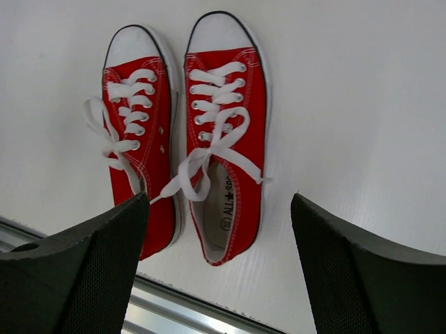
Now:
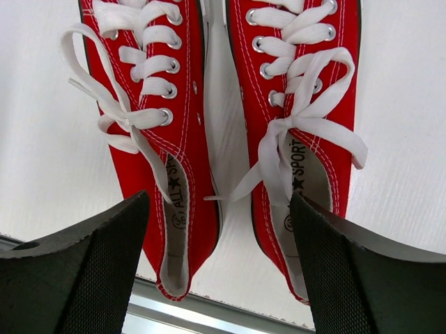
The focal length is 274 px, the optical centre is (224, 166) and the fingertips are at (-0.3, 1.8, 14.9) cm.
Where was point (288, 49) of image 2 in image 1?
[213, 107]
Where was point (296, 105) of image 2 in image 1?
[213, 139]
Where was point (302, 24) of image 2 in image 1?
[221, 93]
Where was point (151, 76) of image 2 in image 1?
[131, 122]
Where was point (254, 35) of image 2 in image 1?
[193, 99]
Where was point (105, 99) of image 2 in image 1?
[104, 135]
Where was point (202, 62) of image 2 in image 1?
[169, 116]
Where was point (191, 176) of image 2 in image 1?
[148, 180]
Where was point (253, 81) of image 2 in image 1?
[189, 126]
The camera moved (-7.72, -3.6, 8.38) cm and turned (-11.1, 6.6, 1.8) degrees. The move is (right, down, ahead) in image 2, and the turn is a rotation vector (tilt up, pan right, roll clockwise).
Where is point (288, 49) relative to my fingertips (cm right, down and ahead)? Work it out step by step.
Same point in image 1: (213, 107)
Lens distortion: small
Without the rotation = (213, 107) rotated by (11.1, -6.6, -1.8) degrees = (176, 48)
Disparity in x = 176 - 288 = -112 px
Pixels from centre = 176 - 224 = -48 px
Depth = (focal length × move right - pixels from centre × move ahead) / disparity = (274 × (-7.72) - (-48) × 8.38) / (-112) = (-2115.28 - (-402.24)) / (-112) = -1713.04 / (-112) = 15.3 cm
Right of the camera = (x - centre x) × depth / focal length = (288 - 224) × 15.3 / 274 = 3.6 cm
Down from the camera = (y - centre y) × depth / focal length = (49 - 166) × 15.3 / 274 = -6.5 cm
From the fingertips = (right, down, depth) - fingertips = (3.6, -6.5, 15.3) - (-0.3, 1.8, 14.9) = (3.9, -8.3, 0.4) cm
Is that point where the fingertips would close? no
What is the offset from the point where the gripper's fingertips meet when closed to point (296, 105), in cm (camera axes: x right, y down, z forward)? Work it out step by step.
Same point in image 1: (213, 139)
Lens distortion: small
Without the rotation = (213, 139) rotated by (11.1, -6.6, -1.8) degrees = (178, 84)
Disparity in x = 178 - 296 = -118 px
Pixels from centre = 178 - 224 = -46 px
Depth = (focal length × move right - pixels from centre × move ahead) / disparity = (274 × (-7.72) - (-46) × 8.38) / (-118) = (-2115.28 - (-385.48)) / (-118) = -1729.8 / (-118) = 14.7 cm
Right of the camera = (x - centre x) × depth / focal length = (296 - 224) × 14.7 / 274 = 3.9 cm
Down from the camera = (y - centre y) × depth / focal length = (105 - 166) × 14.7 / 274 = -3.3 cm
From the fingertips = (right, down, depth) - fingertips = (3.9, -3.3, 14.7) - (-0.3, 1.8, 14.9) = (4.2, -5.1, -0.2) cm
Is that point where the fingertips would close? no
